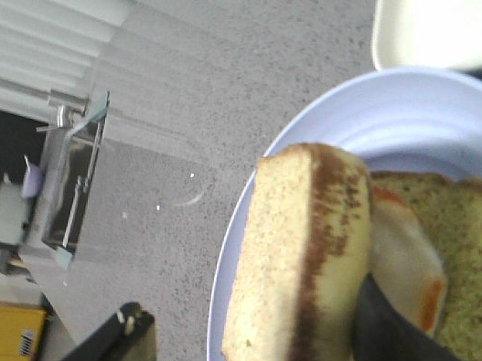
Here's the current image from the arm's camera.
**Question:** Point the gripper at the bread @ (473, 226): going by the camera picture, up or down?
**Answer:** up

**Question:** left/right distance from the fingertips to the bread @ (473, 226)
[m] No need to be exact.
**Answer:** right 0.08 metres

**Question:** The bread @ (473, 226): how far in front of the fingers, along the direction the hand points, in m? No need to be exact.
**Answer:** 0.05 metres

